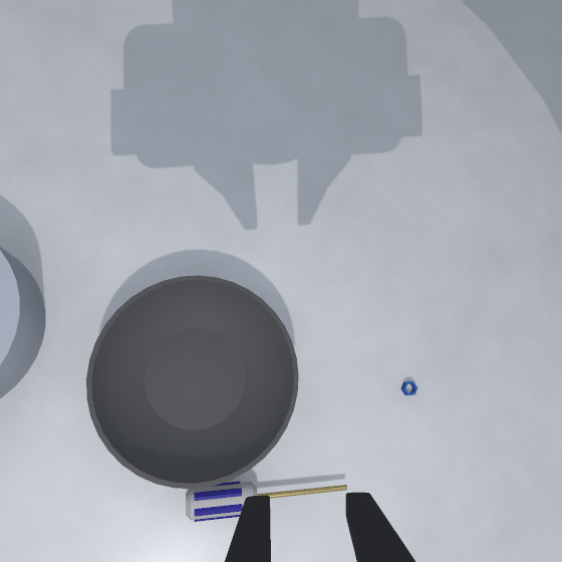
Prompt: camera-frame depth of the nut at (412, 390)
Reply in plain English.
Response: 33.8 cm, roughly.

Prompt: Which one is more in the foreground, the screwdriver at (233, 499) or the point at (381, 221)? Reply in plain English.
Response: The screwdriver at (233, 499).

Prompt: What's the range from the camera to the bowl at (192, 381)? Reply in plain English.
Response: The depth is 30.9 cm.

